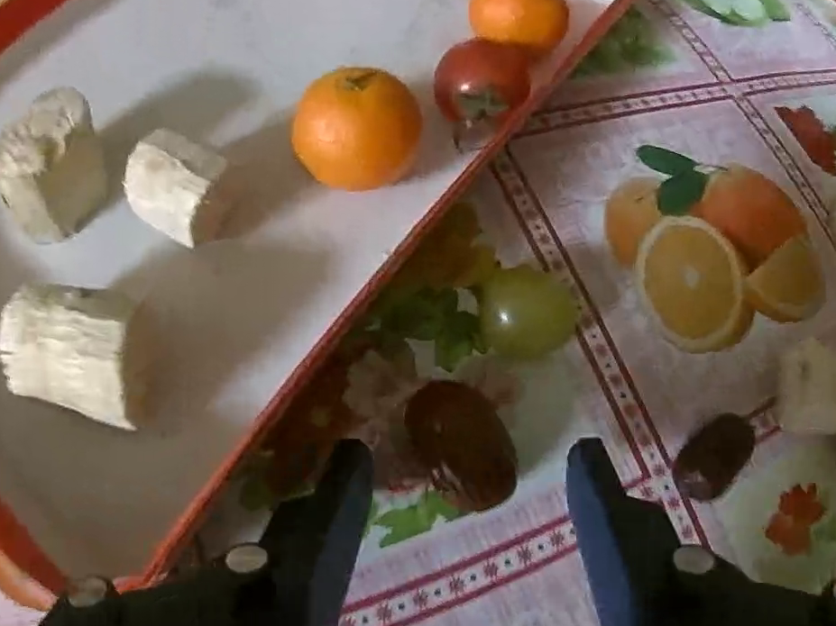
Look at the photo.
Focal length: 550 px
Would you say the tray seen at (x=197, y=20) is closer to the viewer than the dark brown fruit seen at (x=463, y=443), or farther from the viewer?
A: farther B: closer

A

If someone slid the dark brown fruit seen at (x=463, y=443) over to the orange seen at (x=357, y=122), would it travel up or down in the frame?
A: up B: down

A

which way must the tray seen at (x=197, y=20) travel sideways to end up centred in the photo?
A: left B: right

B

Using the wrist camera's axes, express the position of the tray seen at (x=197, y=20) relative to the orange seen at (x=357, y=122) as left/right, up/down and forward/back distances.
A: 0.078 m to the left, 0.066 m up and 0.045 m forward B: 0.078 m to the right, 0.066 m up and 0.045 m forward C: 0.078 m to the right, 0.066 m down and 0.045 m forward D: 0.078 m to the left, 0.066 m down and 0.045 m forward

A

